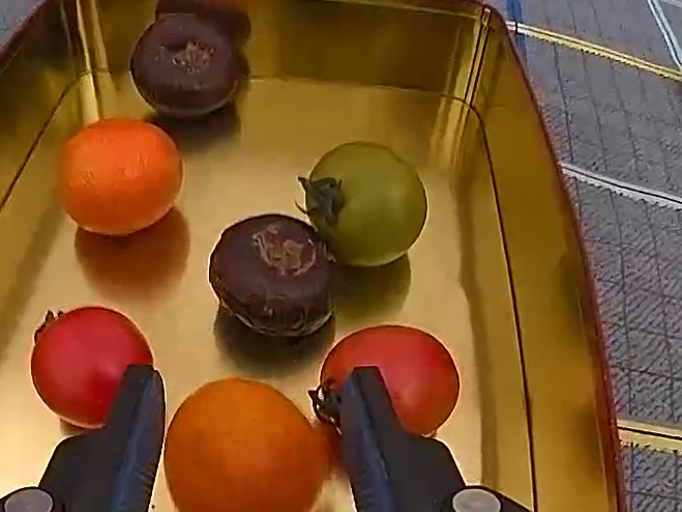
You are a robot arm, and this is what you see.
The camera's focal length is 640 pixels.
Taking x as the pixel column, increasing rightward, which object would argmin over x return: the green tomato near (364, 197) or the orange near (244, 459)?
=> the orange
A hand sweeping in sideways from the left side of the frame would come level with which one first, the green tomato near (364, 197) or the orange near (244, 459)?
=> the orange
